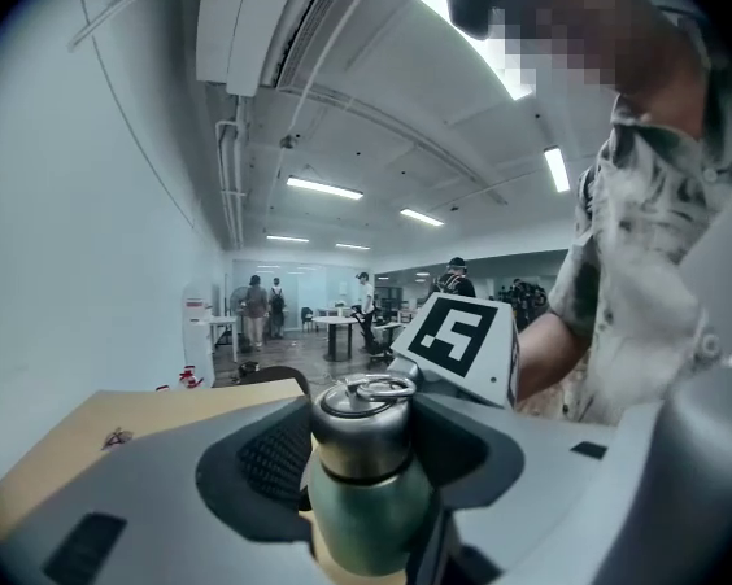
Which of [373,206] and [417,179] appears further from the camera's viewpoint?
[373,206]

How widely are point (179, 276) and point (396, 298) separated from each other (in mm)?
5171

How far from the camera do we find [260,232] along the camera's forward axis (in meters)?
5.18

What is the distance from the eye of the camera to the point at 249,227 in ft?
16.68

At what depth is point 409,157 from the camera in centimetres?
312.8

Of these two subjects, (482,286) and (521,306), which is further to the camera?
(482,286)

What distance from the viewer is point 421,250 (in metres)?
5.80

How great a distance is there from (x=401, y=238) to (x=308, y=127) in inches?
170.95

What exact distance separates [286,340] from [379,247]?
3.96 metres

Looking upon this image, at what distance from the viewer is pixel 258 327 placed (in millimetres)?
3834

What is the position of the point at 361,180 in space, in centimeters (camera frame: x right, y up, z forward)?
(-8.7, 241.6, 392.5)

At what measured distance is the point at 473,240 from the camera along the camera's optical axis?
191.18 inches

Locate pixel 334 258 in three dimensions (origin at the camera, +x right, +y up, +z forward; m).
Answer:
(-0.952, 1.018, 5.790)

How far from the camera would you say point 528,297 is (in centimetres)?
372.8

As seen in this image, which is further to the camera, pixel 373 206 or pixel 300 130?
pixel 373 206

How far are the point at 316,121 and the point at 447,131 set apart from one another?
73.36 inches

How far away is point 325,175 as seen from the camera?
370.2 cm
